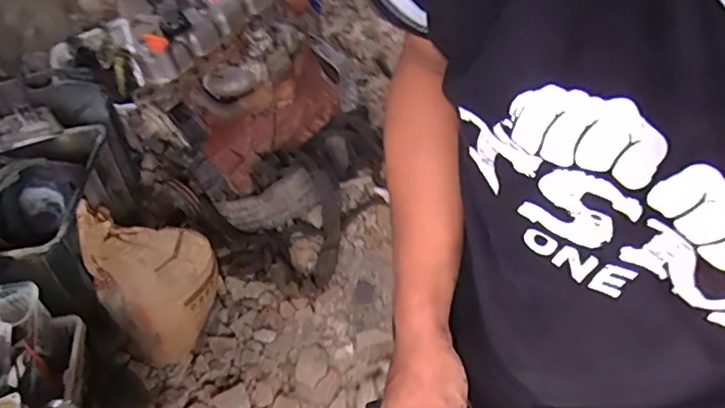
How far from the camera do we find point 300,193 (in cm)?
186.3

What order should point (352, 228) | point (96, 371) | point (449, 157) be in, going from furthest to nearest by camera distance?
1. point (352, 228)
2. point (96, 371)
3. point (449, 157)

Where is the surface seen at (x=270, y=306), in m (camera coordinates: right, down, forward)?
(-0.271, 0.303, 1.707)

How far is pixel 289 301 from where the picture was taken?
1.69m

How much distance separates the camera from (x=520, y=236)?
1.269ft

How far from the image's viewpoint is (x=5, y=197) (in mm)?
1492

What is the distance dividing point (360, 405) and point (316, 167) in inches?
29.76

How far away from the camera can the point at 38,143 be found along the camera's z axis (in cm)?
170.8

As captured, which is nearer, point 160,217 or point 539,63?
point 539,63

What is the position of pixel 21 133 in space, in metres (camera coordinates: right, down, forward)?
(-0.994, -0.206, 1.679)

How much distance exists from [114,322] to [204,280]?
279 millimetres

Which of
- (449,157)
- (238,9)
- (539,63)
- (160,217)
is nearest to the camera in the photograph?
(539,63)

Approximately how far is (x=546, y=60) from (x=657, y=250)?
5.26 inches

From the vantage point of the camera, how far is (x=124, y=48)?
2315mm

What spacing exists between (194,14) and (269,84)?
279 mm

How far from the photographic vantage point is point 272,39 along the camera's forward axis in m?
1.61

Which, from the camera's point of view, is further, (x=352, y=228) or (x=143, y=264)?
(x=352, y=228)

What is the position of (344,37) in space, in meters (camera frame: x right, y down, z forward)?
(-0.083, -0.786, 2.724)

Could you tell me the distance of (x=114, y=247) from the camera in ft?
5.22

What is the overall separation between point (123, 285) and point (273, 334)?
42.8 centimetres

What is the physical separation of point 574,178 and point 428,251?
0.18 meters

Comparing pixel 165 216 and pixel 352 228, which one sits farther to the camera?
pixel 165 216

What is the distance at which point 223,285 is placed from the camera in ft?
5.63
